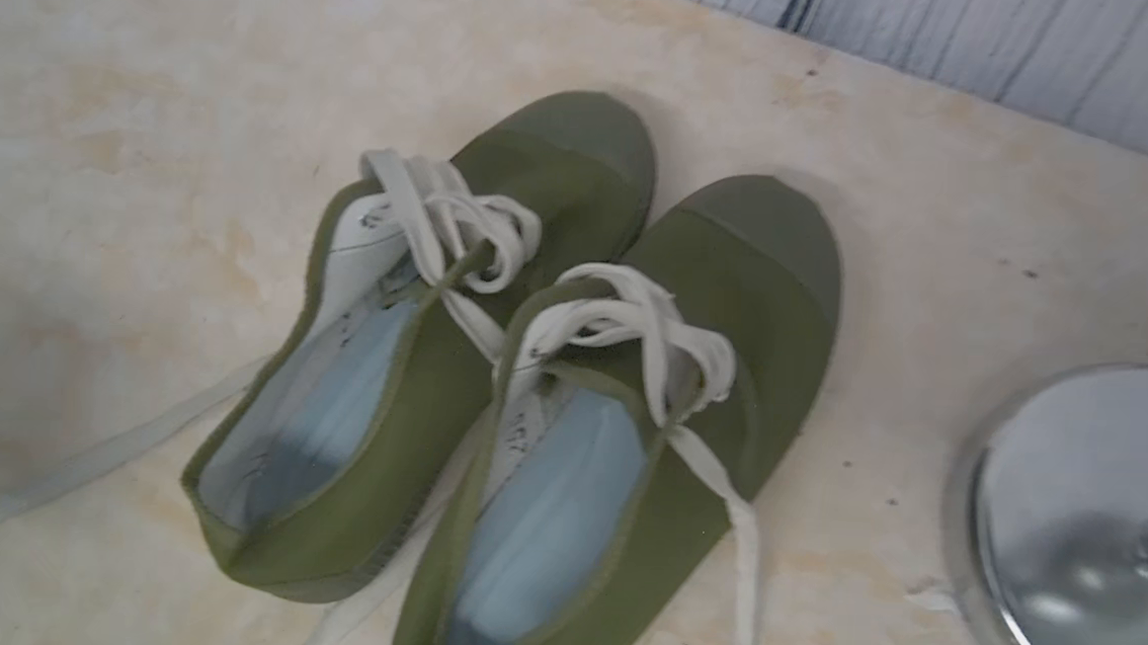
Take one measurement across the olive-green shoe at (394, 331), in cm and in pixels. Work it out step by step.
True size ≈ 25.8 cm
Endpoints: (218, 562), (579, 92)
Size in the image = √((579 − 218)² + (562 − 92)²) = 593 px
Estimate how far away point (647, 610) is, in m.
0.254
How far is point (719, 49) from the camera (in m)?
0.374
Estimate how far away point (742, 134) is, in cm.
35.4
